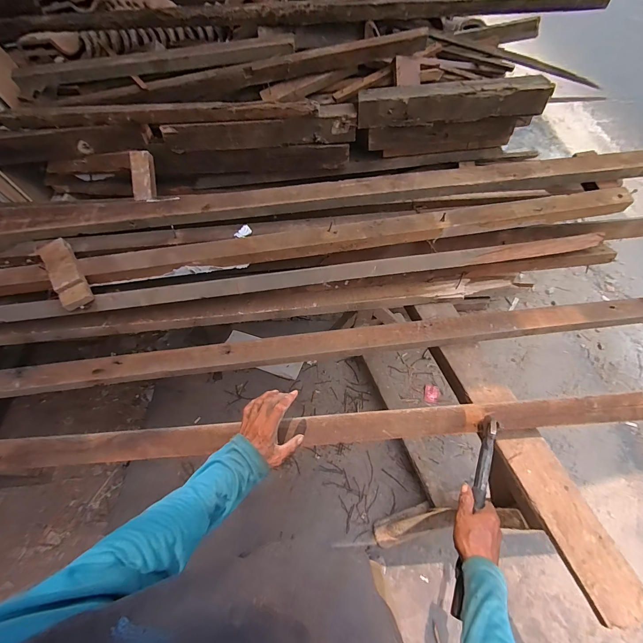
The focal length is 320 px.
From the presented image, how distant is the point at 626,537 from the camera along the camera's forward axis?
4.064 feet

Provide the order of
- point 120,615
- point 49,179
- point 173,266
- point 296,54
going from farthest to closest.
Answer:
point 49,179 > point 296,54 > point 173,266 > point 120,615

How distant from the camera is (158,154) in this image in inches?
42.37

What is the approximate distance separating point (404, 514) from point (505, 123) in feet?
4.846

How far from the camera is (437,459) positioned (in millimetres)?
1383

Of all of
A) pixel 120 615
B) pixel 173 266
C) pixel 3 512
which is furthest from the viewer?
pixel 3 512

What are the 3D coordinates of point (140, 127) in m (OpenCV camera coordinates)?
(-0.627, -0.672, 1.096)

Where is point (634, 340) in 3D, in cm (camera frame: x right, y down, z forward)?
(174.5, 10.5, 176.5)

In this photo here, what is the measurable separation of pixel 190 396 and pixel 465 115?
164.4 centimetres

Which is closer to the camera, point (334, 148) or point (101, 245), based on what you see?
point (101, 245)

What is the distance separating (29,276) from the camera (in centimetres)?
77.8

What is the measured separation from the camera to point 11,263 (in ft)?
2.753

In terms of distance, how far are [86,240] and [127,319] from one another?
0.808 ft

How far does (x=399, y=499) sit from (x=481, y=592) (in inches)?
37.00

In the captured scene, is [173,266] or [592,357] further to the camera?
[592,357]

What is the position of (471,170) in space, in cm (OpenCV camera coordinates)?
(39.1, -39.6, 82.7)

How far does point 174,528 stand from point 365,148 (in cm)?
117.8

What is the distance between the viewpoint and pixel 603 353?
1694mm

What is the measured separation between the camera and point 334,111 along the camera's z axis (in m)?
1.055

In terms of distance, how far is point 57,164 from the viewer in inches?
44.90

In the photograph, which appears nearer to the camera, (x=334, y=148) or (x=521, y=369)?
(x=334, y=148)

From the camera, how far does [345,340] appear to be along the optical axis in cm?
78.5

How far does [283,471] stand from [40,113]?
1564mm
